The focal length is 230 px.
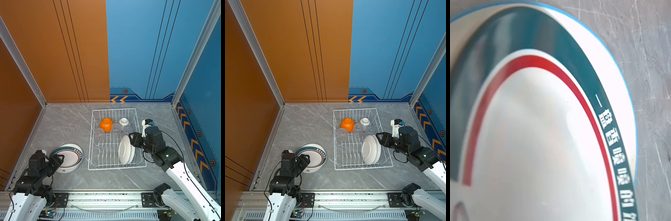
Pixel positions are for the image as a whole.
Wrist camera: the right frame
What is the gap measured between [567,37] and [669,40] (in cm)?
21.5

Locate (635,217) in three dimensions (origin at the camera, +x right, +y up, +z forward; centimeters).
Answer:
(6.8, -9.0, 20.1)

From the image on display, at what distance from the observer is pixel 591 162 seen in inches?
7.58

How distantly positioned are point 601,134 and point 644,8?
176 mm

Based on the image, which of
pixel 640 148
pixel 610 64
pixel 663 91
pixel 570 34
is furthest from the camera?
pixel 663 91

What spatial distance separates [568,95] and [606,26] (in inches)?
4.06

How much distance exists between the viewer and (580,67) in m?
0.175

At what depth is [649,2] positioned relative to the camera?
286mm

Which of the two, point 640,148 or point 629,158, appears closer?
point 629,158

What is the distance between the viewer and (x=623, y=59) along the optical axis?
251 mm

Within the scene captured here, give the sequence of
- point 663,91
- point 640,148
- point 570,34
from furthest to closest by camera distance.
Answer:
point 663,91 > point 640,148 > point 570,34

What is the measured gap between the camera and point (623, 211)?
20.1 cm

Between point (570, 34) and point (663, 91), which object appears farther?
point (663, 91)

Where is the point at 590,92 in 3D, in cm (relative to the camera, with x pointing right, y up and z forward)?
(2.4, 1.4, 18.6)

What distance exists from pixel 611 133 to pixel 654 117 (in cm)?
10.9

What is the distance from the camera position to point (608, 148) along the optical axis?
0.662ft

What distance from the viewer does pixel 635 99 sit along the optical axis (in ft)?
0.857

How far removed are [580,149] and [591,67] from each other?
64 mm

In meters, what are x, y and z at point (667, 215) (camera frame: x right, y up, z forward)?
(0.142, -0.130, 0.294)

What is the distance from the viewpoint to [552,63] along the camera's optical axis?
6.24 inches

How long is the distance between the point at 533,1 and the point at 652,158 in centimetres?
21.5

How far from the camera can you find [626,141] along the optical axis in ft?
0.707
